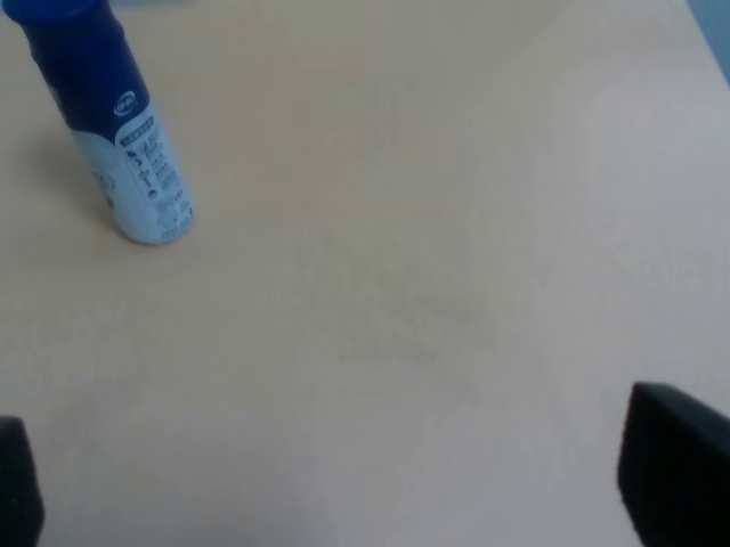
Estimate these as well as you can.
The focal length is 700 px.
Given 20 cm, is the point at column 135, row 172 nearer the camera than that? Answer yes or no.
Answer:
No.
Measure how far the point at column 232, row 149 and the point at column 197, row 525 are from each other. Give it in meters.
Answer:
0.270 m.
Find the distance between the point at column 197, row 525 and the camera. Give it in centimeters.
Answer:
36.6 cm.
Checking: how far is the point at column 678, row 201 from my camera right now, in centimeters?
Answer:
48.1 cm.
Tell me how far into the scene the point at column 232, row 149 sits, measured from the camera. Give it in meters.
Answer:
0.514 m.
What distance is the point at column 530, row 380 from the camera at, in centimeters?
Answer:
40.9 cm.
